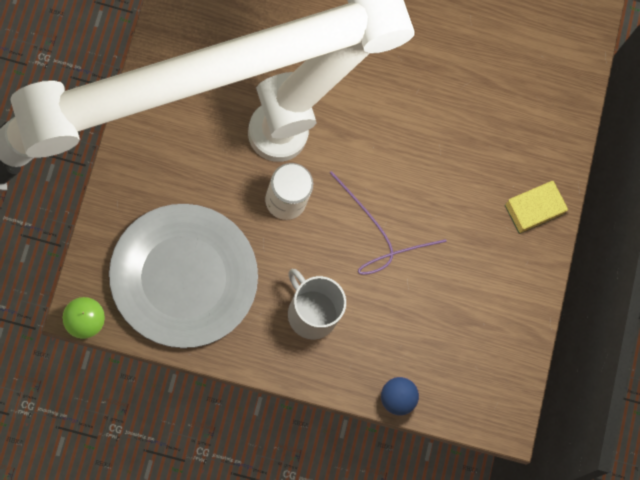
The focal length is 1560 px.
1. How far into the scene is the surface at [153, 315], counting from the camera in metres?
Approx. 2.72 metres
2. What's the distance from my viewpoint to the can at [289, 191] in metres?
Approx. 2.71 metres
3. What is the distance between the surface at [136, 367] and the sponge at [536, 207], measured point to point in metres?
Approx. 1.04 metres
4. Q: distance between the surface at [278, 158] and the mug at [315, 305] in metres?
Approx. 0.27 metres
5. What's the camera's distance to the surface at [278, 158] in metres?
Approx. 2.81 metres
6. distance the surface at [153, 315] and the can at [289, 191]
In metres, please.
Approx. 0.32 metres
